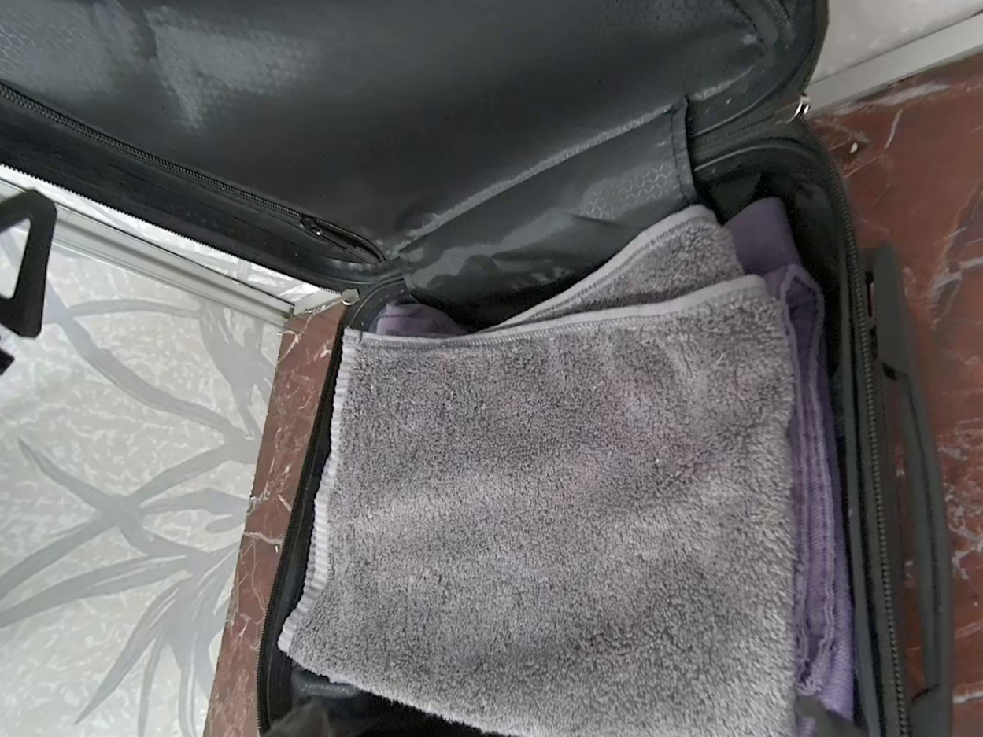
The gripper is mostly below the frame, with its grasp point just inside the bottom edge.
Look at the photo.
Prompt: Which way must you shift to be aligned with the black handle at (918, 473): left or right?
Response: right

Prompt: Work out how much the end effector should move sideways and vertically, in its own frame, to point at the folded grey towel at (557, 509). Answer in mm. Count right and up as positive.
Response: (3, -60)

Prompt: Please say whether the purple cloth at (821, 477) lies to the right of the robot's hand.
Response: yes

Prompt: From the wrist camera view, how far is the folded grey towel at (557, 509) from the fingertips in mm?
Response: 163

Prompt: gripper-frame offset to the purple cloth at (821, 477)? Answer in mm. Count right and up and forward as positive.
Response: (107, -23, 117)

